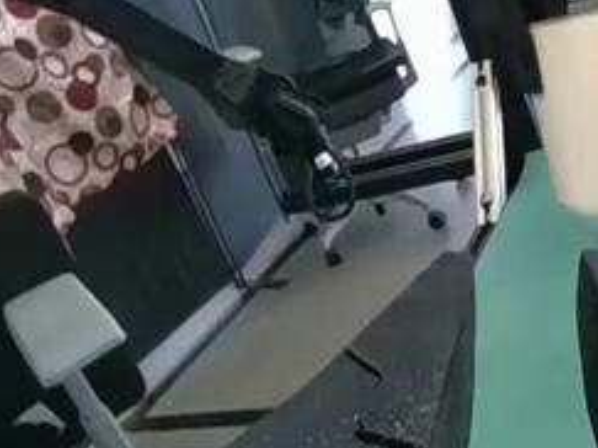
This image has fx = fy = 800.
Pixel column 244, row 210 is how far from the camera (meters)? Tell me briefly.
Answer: From where the picture was taken, pixel column 244, row 210 is about 2.51 m away.
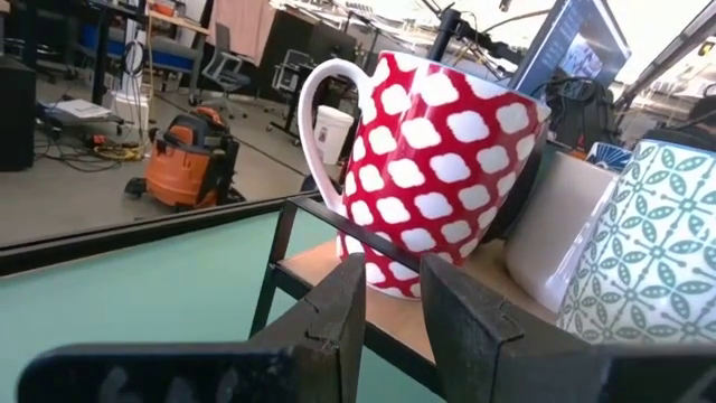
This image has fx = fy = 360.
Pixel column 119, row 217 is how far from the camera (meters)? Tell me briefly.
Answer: From where the picture was taken, pixel column 119, row 217 is about 1.82 m away.
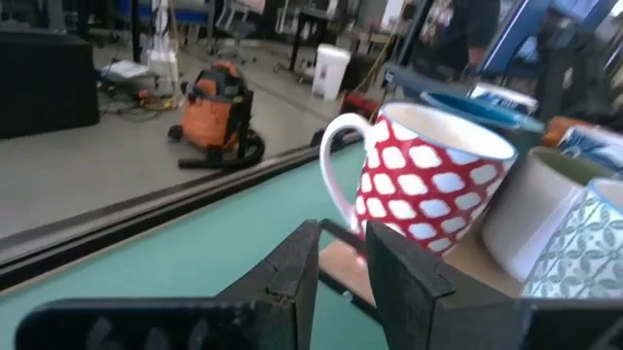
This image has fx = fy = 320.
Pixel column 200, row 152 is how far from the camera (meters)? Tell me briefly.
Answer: From where the picture was taken, pixel column 200, row 152 is about 2.17 m away.
